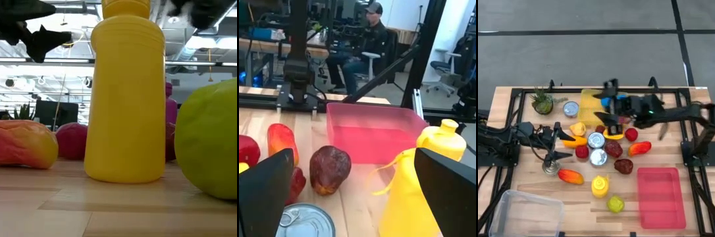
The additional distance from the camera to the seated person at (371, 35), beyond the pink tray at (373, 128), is 137cm.
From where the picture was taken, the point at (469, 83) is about 78cm away.
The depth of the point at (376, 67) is 221cm.
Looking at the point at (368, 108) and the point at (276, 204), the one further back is the point at (368, 108).
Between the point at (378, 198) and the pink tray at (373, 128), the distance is 27cm.
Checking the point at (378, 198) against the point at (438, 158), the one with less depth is the point at (438, 158).
